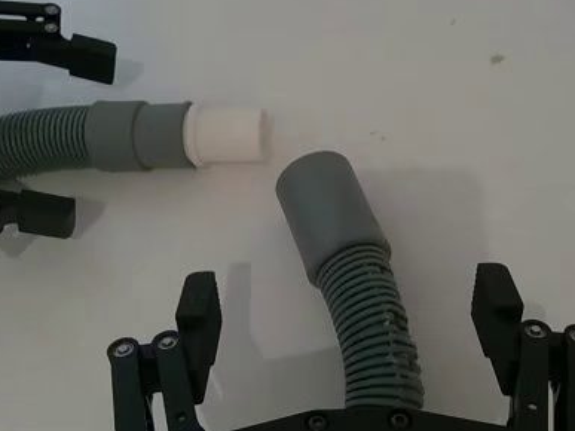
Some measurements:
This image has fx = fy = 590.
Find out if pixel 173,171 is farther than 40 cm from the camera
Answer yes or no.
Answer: No
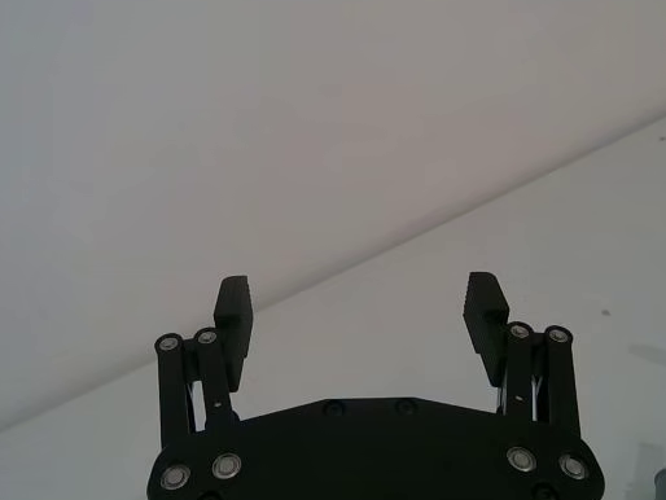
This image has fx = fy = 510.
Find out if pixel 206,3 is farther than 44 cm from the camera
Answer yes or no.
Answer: No
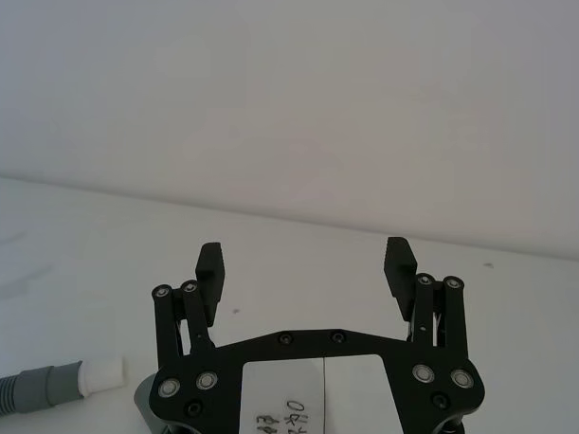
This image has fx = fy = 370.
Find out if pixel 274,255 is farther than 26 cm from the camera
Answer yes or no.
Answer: Yes
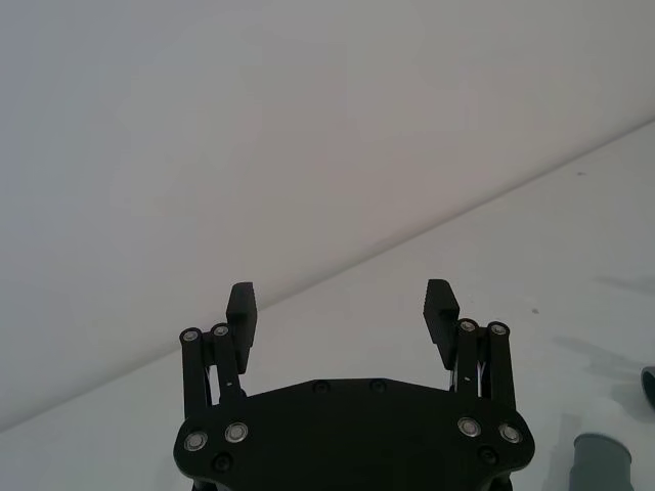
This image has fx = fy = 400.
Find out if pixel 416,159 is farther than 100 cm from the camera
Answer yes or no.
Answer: No
